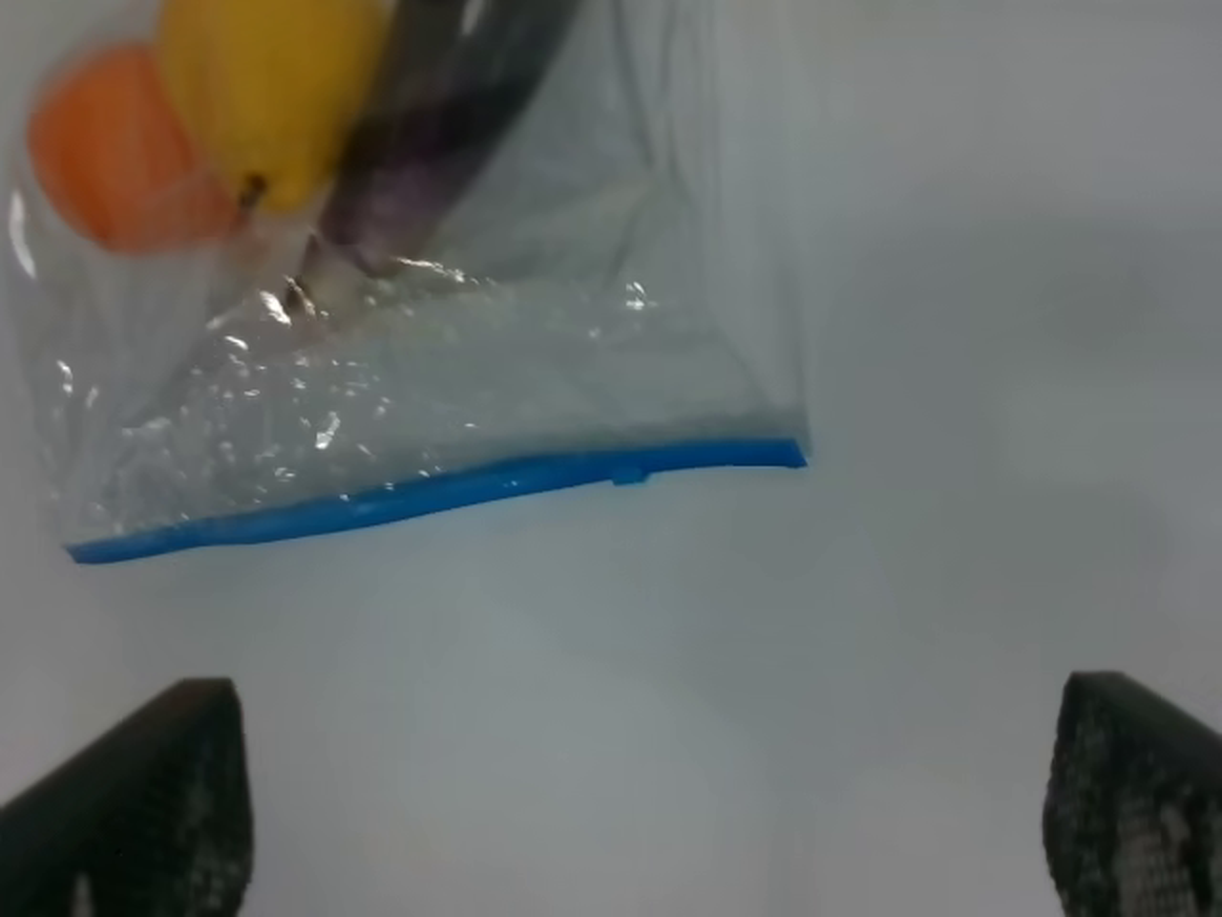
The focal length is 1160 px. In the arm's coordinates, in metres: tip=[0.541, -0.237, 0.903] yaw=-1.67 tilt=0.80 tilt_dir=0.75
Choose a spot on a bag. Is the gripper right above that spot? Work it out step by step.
Bag: at (440, 362)
Going straight down, the gripper lands at: (1060, 659)
Gap right in the picture ≈ -0.187 m
Gap up in the picture ≈ 0.085 m
Picture right, in the arm's axes = (cos(yaw), sin(yaw)) = (cos(-1.67), sin(-1.67)) = (-0.099, -0.995)
Picture up, in the arm's axes = (-sin(yaw), cos(yaw)) = (0.995, -0.099)
Move = gap right · picture right + gap up · picture up = -0.187 · (-0.099, -0.995) + 0.085 · (0.995, -0.099) = (0.103, 0.178) m
Target = tip + move = (0.541, -0.237) + (0.103, 0.178) = (0.644, -0.059) m
Distance to move = √(0.103² + 0.178²) = 0.206 m
Lined up (within 0.02 m)? 0.206 ≥ 0.02, so no
